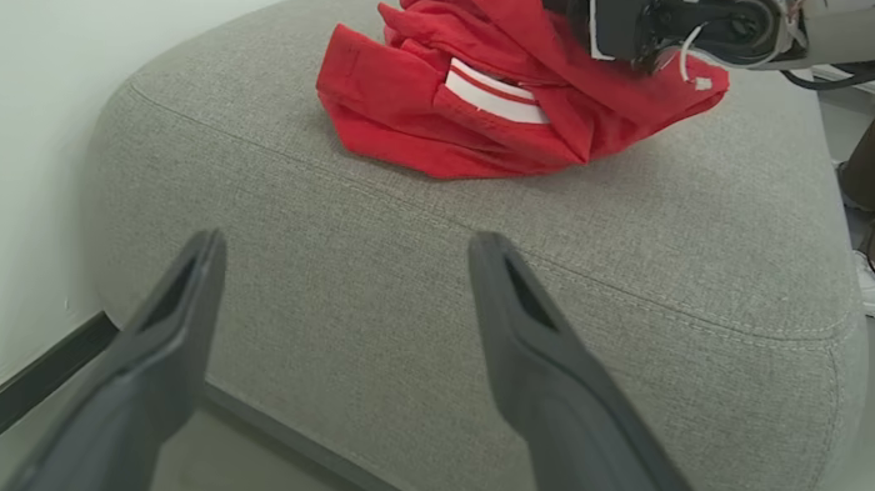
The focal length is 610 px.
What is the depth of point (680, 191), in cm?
37.5
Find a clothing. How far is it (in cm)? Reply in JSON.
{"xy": [494, 65], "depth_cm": 34.6}
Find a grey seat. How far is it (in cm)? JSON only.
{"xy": [669, 251], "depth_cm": 34.5}
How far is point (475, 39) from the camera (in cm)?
34.7
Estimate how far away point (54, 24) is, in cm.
45.8
